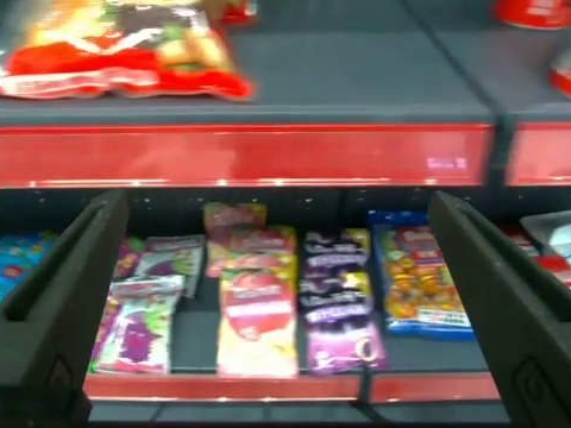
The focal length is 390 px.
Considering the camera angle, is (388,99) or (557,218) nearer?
(388,99)

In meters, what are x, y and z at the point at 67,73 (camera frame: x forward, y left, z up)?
(0.253, 0.147, 0.095)

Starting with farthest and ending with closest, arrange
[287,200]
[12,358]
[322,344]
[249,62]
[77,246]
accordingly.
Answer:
[287,200] → [322,344] → [249,62] → [77,246] → [12,358]

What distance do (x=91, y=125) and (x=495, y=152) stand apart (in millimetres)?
261

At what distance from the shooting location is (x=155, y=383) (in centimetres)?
52.8

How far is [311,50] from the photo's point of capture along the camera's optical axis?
326mm

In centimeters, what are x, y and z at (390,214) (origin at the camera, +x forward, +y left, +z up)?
(71.3, -18.5, -0.2)

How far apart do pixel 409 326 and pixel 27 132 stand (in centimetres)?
52.9

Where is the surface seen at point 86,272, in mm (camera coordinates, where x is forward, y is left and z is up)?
(87, 46, -14)

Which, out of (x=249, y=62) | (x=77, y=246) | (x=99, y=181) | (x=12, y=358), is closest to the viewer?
(x=12, y=358)

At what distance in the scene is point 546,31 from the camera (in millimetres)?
365

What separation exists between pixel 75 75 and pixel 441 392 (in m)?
0.595

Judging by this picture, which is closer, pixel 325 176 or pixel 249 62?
pixel 325 176

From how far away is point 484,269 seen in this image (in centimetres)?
10.1

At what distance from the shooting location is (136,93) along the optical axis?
0.256m

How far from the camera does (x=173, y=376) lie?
1.735 feet

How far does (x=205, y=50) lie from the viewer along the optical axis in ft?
0.825

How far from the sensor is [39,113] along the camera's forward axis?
24.3cm

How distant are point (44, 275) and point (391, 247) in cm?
62.6

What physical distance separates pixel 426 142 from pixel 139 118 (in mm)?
180

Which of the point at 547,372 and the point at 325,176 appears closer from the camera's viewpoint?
the point at 547,372

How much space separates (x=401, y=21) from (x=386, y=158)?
7.70 inches

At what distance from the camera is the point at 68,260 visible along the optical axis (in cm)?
8.7
